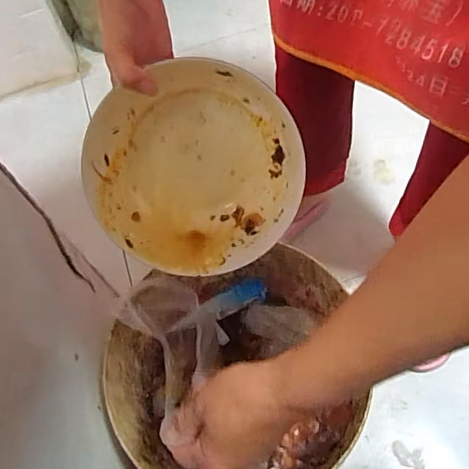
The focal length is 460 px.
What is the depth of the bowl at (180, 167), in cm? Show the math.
Endpoints: (80, 167), (305, 167)
True span ≈ 22.5 cm
Apparent span = 305 − 80 = 225 px
Depth = focal length × true span ÷ apparent span = 460 × 22.5 ÷ 225 = 46.0 cm
